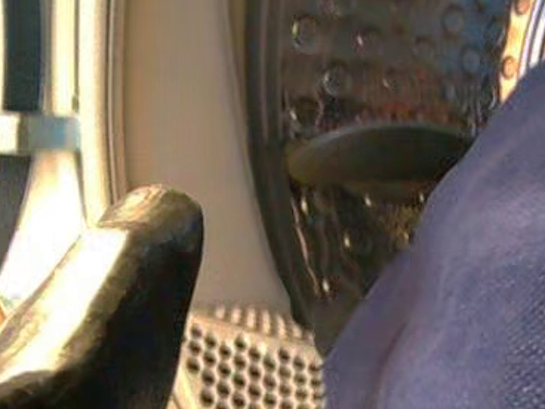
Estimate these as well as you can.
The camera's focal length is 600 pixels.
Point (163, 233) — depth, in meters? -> ~0.081 m.
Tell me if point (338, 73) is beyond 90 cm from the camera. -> No.
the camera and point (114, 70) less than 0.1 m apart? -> No.
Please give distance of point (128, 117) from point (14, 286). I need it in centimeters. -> ~9.0 cm.
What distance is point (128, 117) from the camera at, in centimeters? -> ~26.2 cm.
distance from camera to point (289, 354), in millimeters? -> ~271 mm.
